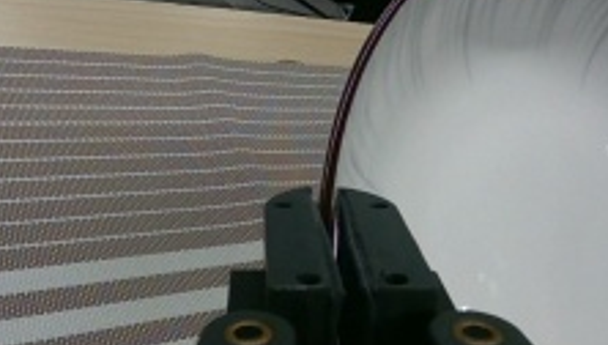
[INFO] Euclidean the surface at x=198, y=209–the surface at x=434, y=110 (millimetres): 168
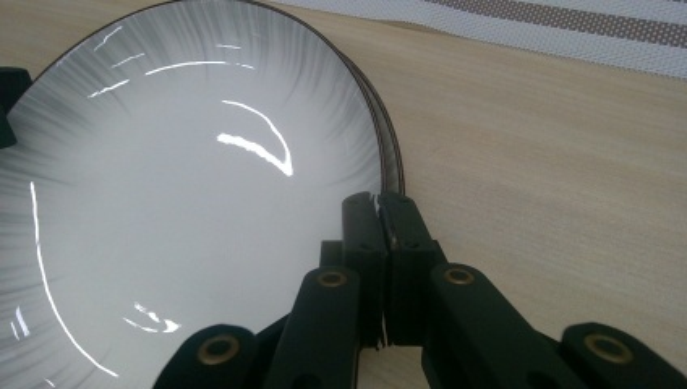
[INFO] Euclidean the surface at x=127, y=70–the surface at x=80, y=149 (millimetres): 51
